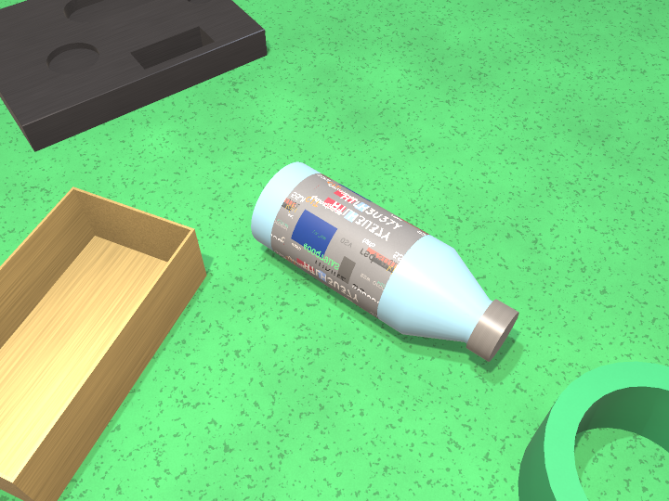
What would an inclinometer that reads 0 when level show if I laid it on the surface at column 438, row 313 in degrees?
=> 57
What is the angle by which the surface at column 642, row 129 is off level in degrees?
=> 0
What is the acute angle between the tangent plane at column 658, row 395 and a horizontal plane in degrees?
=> 90
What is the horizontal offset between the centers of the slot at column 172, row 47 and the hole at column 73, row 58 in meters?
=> 0.073
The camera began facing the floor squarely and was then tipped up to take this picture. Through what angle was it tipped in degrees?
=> 37
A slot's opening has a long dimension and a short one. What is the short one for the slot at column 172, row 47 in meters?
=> 0.025
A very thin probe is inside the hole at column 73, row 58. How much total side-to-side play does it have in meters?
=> 0.038
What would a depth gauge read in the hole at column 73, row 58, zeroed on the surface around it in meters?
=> 0.005
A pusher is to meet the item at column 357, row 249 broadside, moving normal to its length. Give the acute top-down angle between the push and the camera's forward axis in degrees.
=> 38
